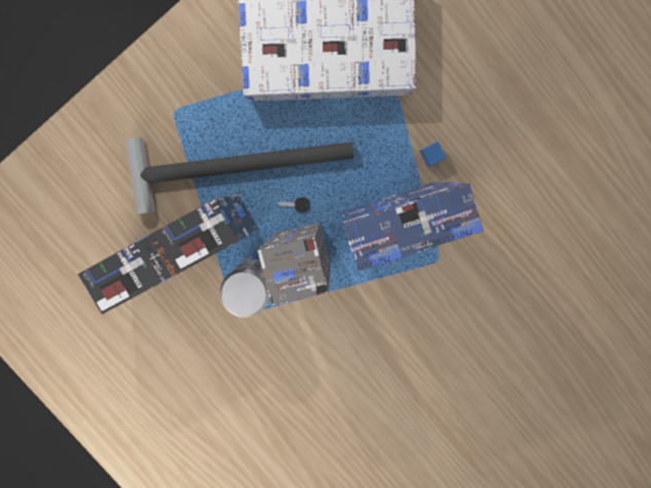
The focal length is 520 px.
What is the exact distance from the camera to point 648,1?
0.74m

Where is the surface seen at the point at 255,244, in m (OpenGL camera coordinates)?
(-0.108, -0.001, -0.805)

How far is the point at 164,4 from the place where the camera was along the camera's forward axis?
5.430 ft

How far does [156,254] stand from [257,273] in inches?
5.14

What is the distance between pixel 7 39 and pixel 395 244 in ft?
5.54

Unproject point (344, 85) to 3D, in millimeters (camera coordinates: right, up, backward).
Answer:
(26, 217, -714)

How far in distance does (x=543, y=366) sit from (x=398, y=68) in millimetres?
509

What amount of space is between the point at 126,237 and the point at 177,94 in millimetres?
233

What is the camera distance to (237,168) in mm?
766

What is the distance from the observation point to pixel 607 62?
75.7 cm

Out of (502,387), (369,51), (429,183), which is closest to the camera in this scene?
(369,51)

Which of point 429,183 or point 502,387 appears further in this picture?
point 502,387

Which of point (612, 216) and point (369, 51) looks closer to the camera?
point (369, 51)

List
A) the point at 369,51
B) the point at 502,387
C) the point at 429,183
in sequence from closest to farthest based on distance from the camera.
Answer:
1. the point at 369,51
2. the point at 429,183
3. the point at 502,387

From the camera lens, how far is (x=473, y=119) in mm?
772

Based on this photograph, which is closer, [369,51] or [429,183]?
[369,51]

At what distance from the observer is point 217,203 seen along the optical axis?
638mm

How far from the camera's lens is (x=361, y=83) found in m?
0.71

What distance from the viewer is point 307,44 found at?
70.8 cm

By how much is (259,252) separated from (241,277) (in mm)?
90

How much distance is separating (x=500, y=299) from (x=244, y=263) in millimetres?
397

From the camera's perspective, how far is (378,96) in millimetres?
769

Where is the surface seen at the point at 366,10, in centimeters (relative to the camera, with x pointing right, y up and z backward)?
(5.5, 31.4, -70.1)
